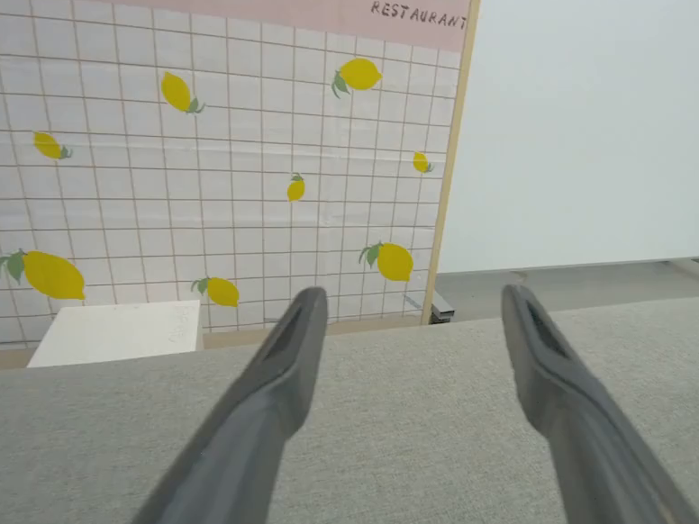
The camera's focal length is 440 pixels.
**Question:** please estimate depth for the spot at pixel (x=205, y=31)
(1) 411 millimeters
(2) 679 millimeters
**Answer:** 2

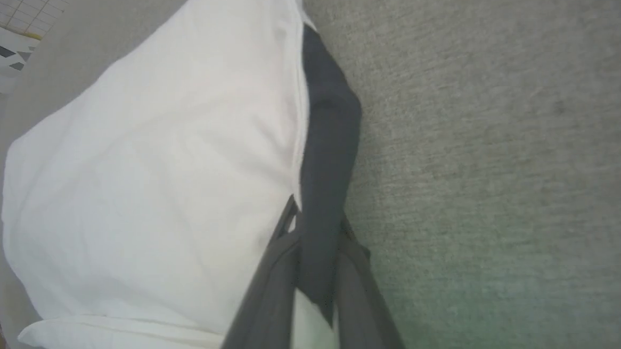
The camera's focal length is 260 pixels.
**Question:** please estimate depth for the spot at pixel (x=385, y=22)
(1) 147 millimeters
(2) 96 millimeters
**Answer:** 2

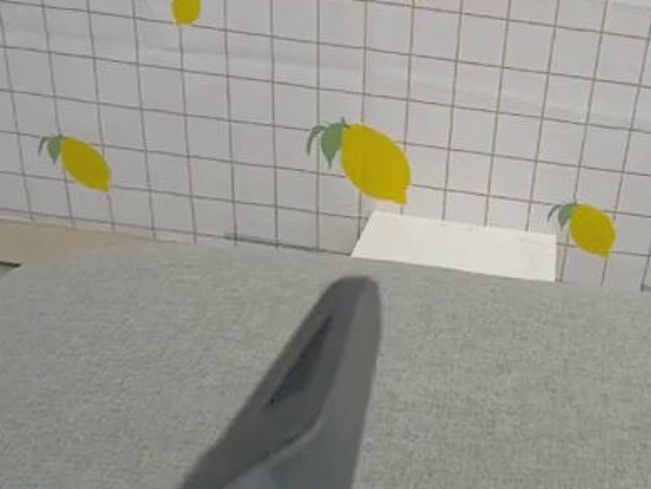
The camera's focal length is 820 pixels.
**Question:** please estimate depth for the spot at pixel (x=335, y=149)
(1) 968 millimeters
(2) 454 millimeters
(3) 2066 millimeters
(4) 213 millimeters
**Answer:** 1

